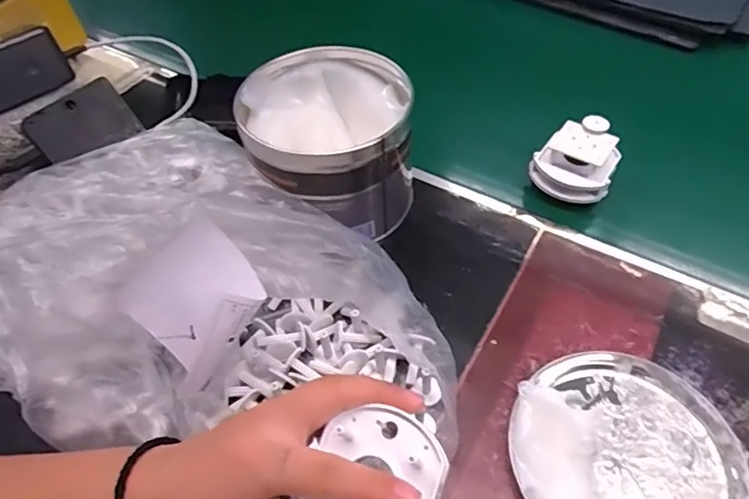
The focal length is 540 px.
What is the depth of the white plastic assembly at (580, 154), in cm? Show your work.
Opposite edges: (531, 159), (621, 159)
True span ≈ 7.5 cm
Span in the image = 621 - 531 = 90 px
Depth = focal length × true span / span in the image = 540 × 7.5 / 90 = 45.0 cm
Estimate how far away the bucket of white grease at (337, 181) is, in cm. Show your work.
Opposite edges: (360, 47), (360, 233)
True span ≈ 14.7 cm
Span in the image = 233 - 47 = 186 px
Depth = focal length × true span / span in the image = 540 × 14.7 / 186 = 42.7 cm
